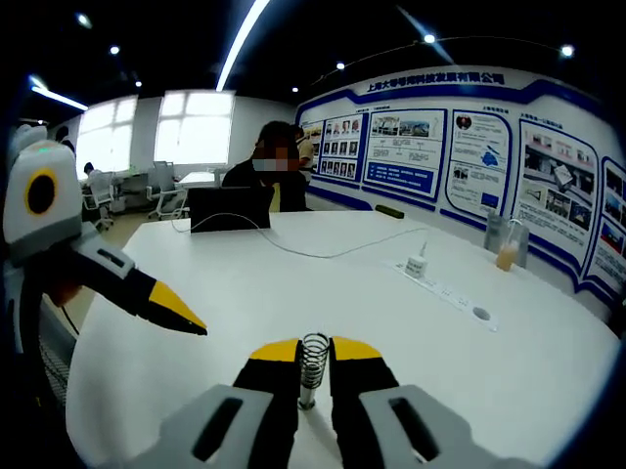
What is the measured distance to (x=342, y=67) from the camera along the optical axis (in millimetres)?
2208

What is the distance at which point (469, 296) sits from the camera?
32.3 centimetres

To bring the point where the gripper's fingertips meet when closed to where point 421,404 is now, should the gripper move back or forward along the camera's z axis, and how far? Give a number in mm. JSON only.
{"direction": "back", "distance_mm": 81}

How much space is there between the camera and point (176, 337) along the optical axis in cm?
17.5

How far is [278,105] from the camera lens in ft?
13.24

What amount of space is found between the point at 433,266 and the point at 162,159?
485.5 centimetres

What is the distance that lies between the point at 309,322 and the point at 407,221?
848mm

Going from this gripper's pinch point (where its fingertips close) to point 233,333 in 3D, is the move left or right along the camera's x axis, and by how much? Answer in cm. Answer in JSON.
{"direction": "left", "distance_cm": 10.0}

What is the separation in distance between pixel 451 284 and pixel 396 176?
2263 millimetres

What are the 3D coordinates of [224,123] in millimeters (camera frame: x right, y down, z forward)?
(-2005, -2579, 3621)

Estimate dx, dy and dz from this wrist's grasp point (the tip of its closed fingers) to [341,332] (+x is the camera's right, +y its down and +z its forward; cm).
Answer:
(2.7, 4.9, 10.7)

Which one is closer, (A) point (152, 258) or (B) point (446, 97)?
(A) point (152, 258)

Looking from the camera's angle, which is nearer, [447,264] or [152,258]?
[152,258]

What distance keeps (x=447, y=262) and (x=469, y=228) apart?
161.9 cm

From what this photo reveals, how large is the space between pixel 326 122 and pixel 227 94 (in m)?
2.39

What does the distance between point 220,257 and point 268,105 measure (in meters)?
4.88

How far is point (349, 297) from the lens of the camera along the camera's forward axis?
0.31 meters

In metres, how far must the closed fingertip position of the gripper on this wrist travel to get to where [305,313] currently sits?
0.14

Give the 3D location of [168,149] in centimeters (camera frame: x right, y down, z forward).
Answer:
(-312.9, -196.8, 319.5)

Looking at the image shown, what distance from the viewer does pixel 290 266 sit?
0.38 meters

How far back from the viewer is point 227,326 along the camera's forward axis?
0.21m

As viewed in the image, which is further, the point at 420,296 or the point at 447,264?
the point at 447,264

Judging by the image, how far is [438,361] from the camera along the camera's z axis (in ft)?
0.60

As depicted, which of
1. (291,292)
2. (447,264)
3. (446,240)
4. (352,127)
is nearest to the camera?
(291,292)

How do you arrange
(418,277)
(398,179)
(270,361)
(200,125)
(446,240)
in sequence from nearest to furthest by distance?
(270,361), (418,277), (446,240), (398,179), (200,125)

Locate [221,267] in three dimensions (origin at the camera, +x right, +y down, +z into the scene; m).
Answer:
(-0.171, 0.046, 0.342)

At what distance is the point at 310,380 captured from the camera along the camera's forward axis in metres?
0.12
